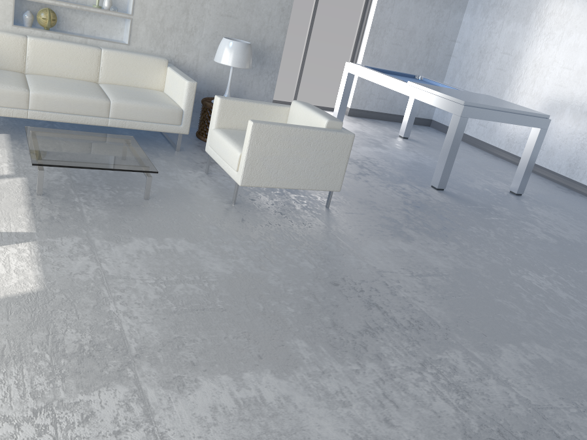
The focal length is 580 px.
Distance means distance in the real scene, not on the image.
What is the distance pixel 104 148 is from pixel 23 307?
1740mm

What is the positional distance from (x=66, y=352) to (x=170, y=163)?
8.25ft

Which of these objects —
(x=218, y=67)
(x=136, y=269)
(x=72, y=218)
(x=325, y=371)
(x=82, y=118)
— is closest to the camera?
(x=325, y=371)

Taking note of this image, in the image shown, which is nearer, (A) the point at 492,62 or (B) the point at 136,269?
(B) the point at 136,269

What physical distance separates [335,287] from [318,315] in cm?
34

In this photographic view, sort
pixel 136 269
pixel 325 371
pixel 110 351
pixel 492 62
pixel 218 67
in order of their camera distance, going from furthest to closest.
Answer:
pixel 492 62 > pixel 218 67 > pixel 136 269 > pixel 325 371 > pixel 110 351

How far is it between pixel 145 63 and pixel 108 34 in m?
0.54

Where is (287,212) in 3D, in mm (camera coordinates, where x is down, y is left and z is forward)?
(-50, 43, 4019)

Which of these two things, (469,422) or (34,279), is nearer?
(469,422)

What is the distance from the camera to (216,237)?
3.36 metres

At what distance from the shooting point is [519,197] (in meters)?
5.98

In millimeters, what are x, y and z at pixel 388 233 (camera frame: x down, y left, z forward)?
(96, -667, 4078)

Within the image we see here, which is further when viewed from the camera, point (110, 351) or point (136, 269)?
point (136, 269)

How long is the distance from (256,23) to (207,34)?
496mm

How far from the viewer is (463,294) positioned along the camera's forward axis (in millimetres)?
3396

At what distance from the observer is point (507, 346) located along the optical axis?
9.61 feet

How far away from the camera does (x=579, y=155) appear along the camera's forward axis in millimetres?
6843

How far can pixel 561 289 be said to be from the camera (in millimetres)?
3822

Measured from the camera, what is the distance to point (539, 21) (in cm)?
736

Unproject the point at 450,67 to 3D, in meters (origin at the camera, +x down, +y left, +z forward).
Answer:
(-2.30, -2.36, 8.72)

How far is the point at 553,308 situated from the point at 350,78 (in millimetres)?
4149

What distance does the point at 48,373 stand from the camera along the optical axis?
2.00m

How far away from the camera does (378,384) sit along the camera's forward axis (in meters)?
2.38
